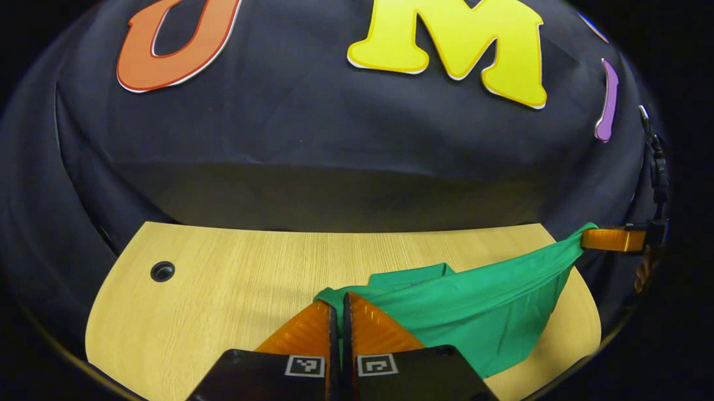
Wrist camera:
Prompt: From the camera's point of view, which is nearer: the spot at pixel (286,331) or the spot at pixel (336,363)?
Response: The spot at pixel (336,363), it seems.

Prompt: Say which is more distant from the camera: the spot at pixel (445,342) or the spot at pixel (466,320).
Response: The more distant is the spot at pixel (466,320).

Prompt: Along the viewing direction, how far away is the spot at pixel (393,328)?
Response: Maybe 8.6 centimeters.

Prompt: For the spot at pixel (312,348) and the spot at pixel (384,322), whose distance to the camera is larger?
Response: The spot at pixel (384,322) is further.

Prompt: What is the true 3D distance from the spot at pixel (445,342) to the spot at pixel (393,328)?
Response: I'd say 15.3 centimeters.

